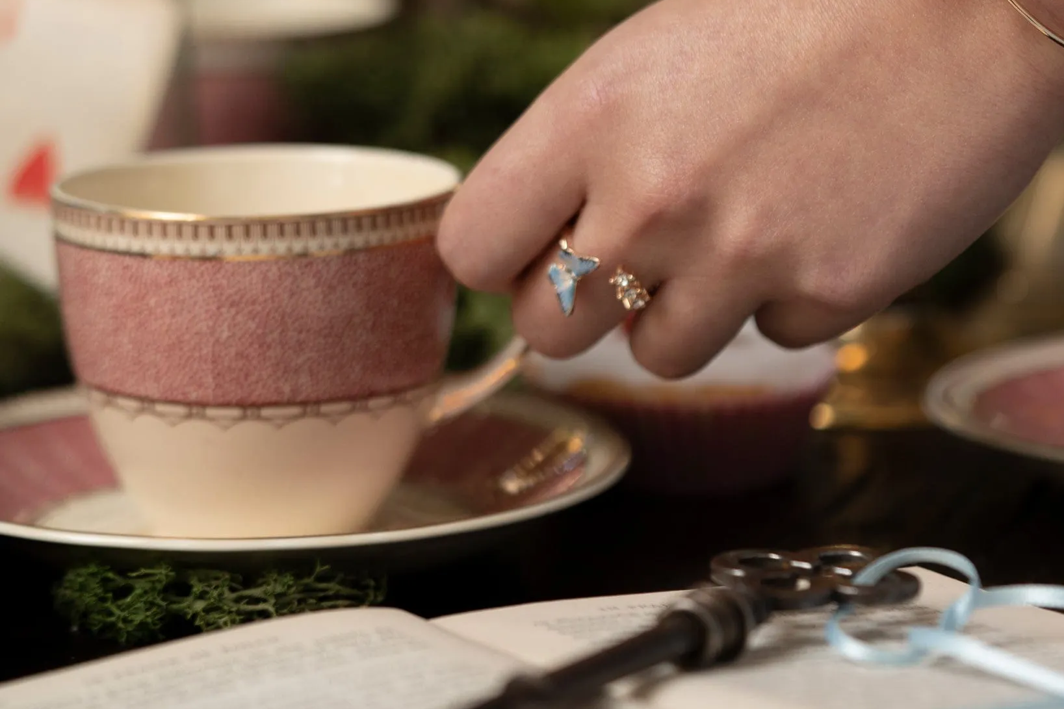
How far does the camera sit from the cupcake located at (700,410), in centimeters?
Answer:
Around 75.8 centimeters.
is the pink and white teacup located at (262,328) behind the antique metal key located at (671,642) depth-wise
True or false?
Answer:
True
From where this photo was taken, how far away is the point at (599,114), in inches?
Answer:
26.7 inches from the camera.
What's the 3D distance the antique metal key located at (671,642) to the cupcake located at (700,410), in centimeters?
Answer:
Around 18.2 centimeters.
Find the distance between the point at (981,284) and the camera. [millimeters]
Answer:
Looks like 930 millimeters.
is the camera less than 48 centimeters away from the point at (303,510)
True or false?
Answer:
False
